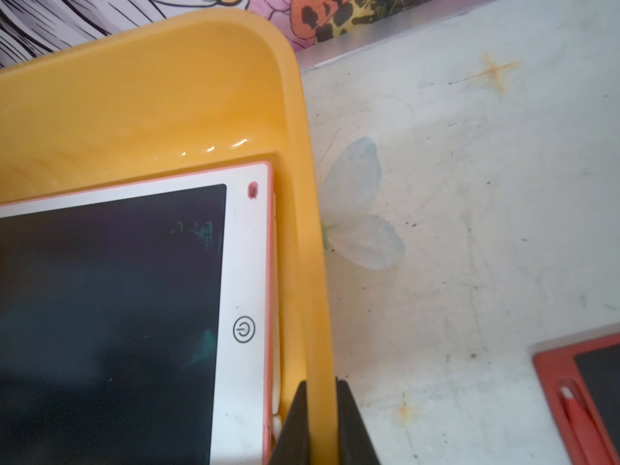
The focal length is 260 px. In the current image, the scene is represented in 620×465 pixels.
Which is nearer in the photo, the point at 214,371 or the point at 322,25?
the point at 214,371

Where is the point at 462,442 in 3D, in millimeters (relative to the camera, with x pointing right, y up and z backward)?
(72, -92, -116)

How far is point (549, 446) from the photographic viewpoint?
0.107 metres

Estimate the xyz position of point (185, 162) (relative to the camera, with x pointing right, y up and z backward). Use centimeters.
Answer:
(-8.1, 4.2, -17.7)

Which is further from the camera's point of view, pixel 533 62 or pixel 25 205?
pixel 25 205

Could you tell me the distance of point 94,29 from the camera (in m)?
0.194

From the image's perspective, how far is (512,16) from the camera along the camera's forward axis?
0.173 meters

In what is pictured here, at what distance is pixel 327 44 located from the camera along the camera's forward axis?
21.2cm

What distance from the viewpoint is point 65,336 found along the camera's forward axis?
161 mm

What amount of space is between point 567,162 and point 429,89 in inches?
3.46

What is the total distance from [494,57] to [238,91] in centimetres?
16.3

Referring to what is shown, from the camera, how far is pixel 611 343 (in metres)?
0.112

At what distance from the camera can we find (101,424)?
0.144 m

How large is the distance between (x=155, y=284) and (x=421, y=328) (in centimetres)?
15.2

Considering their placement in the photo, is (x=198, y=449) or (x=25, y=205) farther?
(x=25, y=205)

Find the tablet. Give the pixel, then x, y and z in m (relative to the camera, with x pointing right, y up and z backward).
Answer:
[78,302], at (-0.141, -0.040, -0.165)

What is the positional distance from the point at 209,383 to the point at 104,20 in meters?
0.233

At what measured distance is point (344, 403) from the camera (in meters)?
0.075
